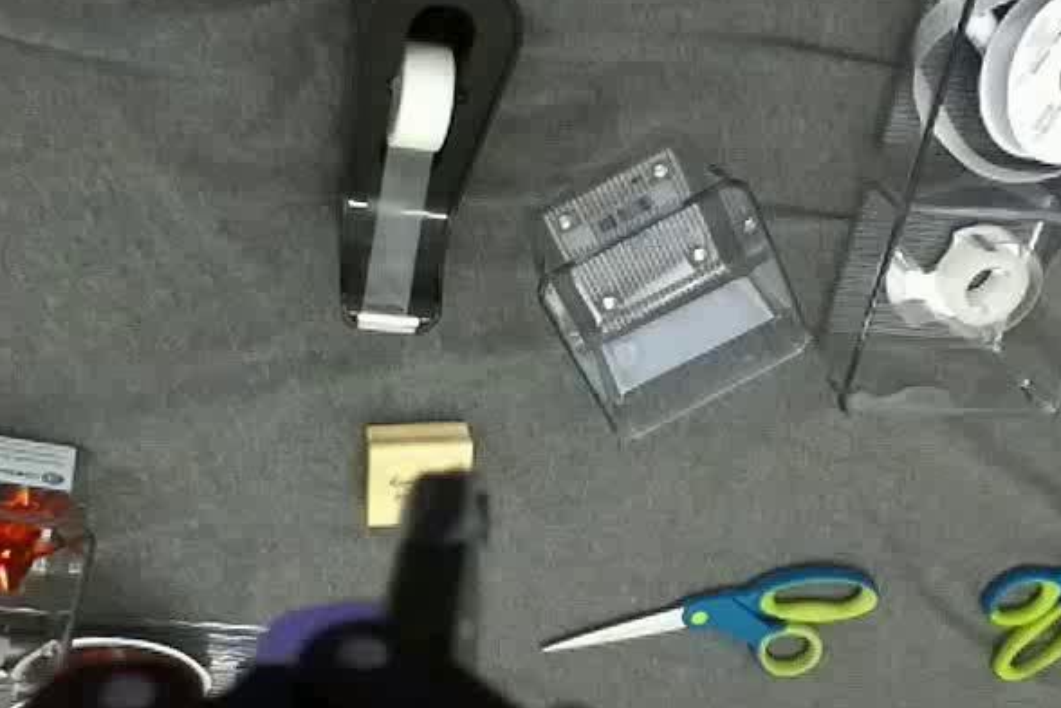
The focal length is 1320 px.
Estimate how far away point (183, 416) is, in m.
0.659
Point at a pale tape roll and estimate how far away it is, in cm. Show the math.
Pixel: (430, 65)
Opposite edges: (416, 151), (431, 44)
Span in the image = sqrt((431 - 416)^2 + (151 - 44)^2) = 108 px
Real span: about 4.3 cm
Distance = focal length * real span / span in the image = 1320 * 4.3 / 108 = 52.6 cm
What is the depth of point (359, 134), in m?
0.547
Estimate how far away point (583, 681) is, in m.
0.826
